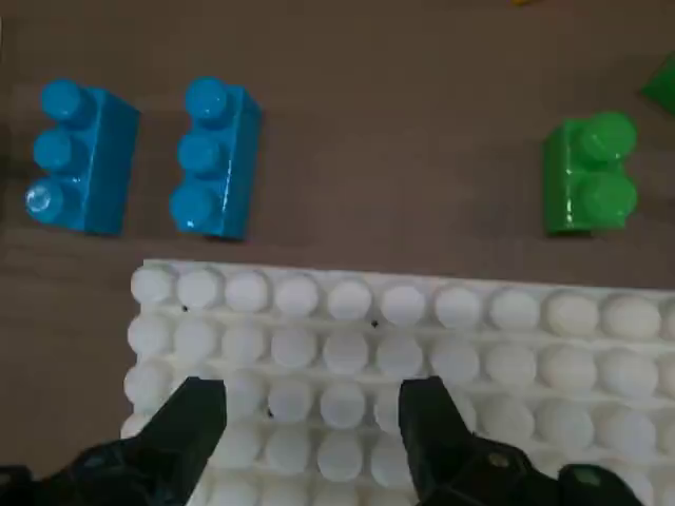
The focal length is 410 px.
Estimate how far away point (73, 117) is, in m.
0.252
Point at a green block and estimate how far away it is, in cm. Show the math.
Pixel: (589, 194)
Edge pixels: (590, 118), (590, 230)
Apparent span = 230 - 118 = 112 px
Actual span ≈ 6.0 cm
Depth = focal length × actual span / apparent span = 410 × 6.0 / 112 = 22.0 cm
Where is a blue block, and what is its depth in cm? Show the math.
Pixel: (85, 155)
Edge pixels: (71, 228), (93, 89)
Apparent span = √((93 - 71)² + (228 - 89)²) = 141 px
Actual span ≈ 9.2 cm
Depth = focal length × actual span / apparent span = 410 × 9.2 / 141 = 26.8 cm
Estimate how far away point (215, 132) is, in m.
0.251
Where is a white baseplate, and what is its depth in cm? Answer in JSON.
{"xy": [559, 373], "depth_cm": 22.5}
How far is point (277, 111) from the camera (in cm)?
28.8
